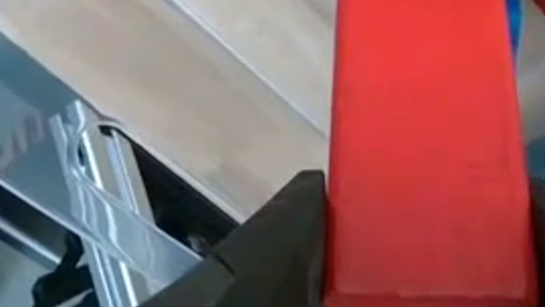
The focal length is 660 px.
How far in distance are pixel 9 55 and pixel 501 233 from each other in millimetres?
197

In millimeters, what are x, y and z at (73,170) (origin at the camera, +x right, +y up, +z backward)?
(-69, -5, -246)

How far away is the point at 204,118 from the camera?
0.249 metres

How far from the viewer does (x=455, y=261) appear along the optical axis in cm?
8.7

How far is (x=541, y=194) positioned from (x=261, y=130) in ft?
0.525

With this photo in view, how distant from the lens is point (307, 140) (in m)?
0.245

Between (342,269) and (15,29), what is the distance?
184mm

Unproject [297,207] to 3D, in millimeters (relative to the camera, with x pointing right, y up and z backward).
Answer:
(4, -7, -92)

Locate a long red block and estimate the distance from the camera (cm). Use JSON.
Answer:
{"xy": [426, 136], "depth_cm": 9.5}

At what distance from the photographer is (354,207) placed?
9.1 cm

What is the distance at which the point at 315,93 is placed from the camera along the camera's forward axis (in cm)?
22.7

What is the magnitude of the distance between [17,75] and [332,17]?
0.115 m

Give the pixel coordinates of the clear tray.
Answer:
[31,55]

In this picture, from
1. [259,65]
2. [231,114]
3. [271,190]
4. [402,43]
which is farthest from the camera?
[271,190]

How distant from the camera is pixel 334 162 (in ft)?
0.310

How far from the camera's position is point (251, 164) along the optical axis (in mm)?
261

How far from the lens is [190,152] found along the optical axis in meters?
0.264

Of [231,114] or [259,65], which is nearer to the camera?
[259,65]

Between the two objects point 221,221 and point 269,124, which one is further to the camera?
point 221,221
